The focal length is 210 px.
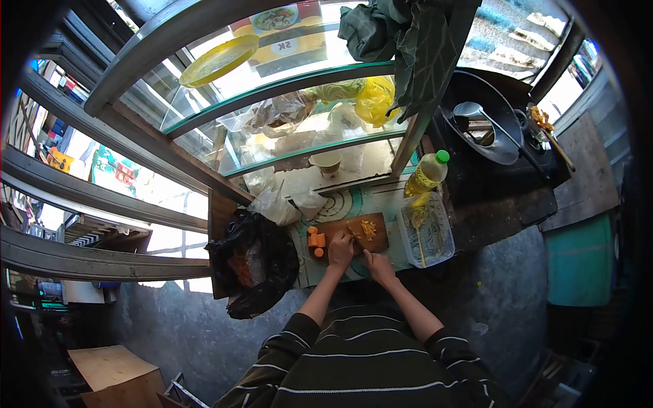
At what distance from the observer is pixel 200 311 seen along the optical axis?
1.37m

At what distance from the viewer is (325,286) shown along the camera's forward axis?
1.491 feet

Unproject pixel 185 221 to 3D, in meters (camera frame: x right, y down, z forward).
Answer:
(-0.344, 0.029, 0.465)

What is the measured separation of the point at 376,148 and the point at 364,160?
5.8 centimetres

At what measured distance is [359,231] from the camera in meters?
0.60

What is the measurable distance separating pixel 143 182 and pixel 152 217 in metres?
2.07

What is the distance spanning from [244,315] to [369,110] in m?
0.57

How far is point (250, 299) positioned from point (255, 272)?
0.07m

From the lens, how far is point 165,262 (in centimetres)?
36.7

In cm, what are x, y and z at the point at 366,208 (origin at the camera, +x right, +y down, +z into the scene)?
(14.6, -0.5, 62.6)

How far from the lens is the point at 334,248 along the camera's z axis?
532 mm

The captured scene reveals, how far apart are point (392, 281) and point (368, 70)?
457 mm

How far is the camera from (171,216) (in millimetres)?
414

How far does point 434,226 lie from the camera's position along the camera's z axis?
578 mm

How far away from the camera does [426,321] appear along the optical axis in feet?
1.10

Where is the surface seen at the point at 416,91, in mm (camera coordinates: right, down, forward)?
(116, -140, 197)

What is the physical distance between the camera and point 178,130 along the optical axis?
266 mm
